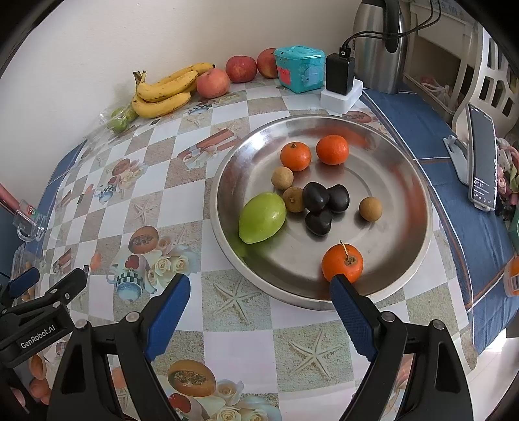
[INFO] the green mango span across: 2 in
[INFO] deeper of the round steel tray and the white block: The white block
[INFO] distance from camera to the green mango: 7 in
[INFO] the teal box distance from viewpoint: 11 in
